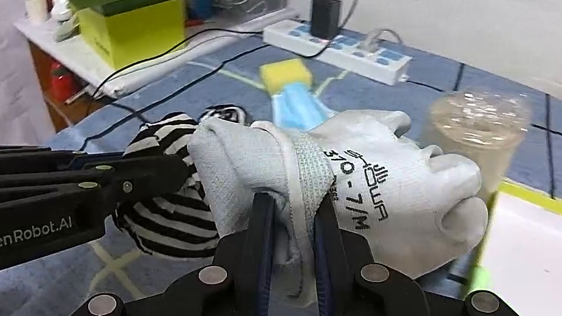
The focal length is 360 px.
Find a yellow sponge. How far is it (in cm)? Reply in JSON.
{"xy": [275, 81], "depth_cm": 46.5}
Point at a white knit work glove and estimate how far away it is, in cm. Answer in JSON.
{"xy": [408, 197], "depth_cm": 12.7}
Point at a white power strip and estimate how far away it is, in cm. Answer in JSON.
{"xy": [385, 65], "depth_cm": 53.1}
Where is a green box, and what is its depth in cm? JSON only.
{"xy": [132, 36], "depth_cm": 55.1}
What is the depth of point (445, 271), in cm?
26.3
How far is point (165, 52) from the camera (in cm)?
57.4
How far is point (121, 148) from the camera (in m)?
0.375
